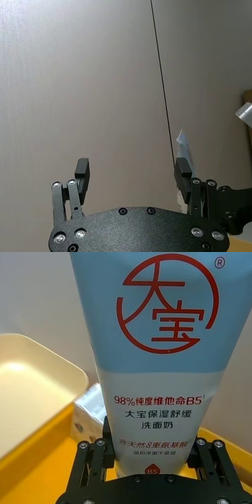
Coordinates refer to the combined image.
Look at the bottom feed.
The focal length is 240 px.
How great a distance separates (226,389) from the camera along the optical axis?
0.318 meters

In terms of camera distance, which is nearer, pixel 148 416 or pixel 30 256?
pixel 148 416

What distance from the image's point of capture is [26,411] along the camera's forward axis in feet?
1.571

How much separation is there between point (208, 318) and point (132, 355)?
3.0 cm

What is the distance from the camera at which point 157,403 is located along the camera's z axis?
0.108 metres

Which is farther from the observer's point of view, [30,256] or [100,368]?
[30,256]

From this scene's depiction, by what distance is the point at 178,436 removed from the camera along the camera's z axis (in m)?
0.123

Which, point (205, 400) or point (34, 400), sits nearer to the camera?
point (205, 400)

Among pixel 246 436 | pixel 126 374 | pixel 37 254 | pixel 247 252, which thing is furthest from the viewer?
pixel 37 254

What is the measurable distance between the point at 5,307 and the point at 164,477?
1.741ft

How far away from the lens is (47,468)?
1.306 ft

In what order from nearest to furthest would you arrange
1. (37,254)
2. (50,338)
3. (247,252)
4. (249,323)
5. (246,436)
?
1. (247,252)
2. (249,323)
3. (246,436)
4. (37,254)
5. (50,338)

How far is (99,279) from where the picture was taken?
0.074 m

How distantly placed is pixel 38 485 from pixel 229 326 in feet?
1.274

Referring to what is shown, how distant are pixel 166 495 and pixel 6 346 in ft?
1.722

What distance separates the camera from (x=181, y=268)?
6.9 centimetres

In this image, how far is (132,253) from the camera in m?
0.067

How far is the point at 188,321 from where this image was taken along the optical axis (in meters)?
0.079

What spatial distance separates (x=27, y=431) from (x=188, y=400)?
407 mm

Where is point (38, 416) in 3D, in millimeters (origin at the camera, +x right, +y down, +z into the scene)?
(-169, 74, 474)

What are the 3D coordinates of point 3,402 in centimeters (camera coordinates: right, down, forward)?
(-24.3, 4.8, 48.7)

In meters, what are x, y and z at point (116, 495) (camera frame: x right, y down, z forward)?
(-0.004, 0.055, 0.113)

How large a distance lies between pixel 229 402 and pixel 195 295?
0.934 ft
